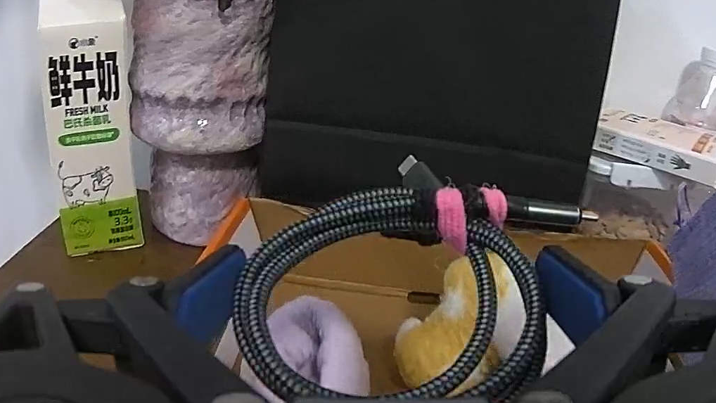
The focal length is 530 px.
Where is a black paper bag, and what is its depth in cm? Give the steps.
Pixel: (445, 25)
Endpoints: (272, 24), (607, 69)
Span in the image = √((607 - 272)² + (69 - 24)²) = 338 px
Physical span ≈ 24.9 cm
Depth = focal length × physical span / span in the image = 530 × 24.9 / 338 = 39.0 cm
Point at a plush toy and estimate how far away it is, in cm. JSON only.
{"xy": [430, 346], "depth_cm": 28.4}
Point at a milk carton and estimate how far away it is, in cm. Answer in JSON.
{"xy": [81, 22], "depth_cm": 33.8}
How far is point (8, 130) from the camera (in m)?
0.539
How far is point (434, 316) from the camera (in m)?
0.295
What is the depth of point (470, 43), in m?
0.371
